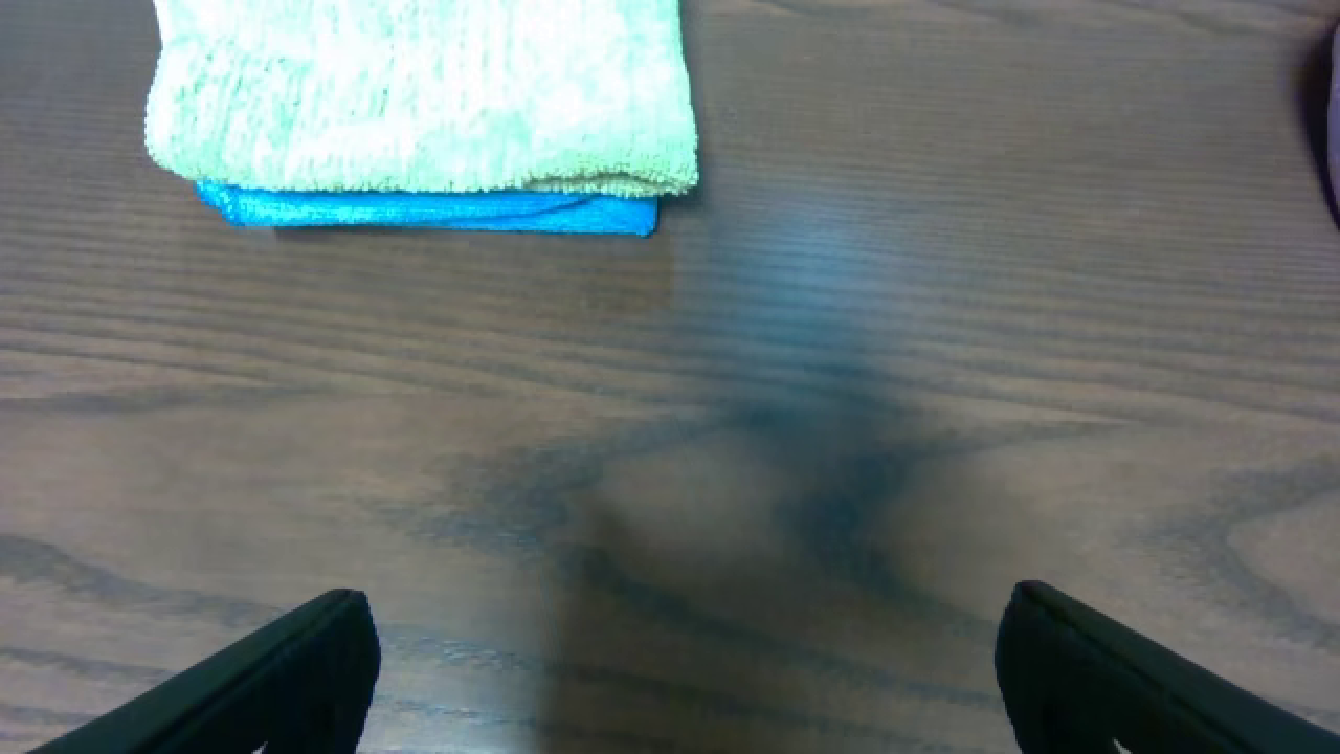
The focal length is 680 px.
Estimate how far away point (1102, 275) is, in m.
0.235
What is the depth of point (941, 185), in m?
0.250
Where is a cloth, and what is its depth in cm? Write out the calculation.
Position in the image: (323, 95)
Opposite edges: (149, 98), (689, 98)
Span in the image = 689 − 149 = 540 px
Actual span ≈ 15.1 cm
Depth = focal length × actual span ÷ span in the image = 680 × 15.1 ÷ 540 = 19.0 cm
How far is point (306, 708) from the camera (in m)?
0.084
